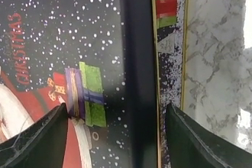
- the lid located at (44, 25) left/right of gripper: left
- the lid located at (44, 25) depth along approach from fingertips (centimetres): 3
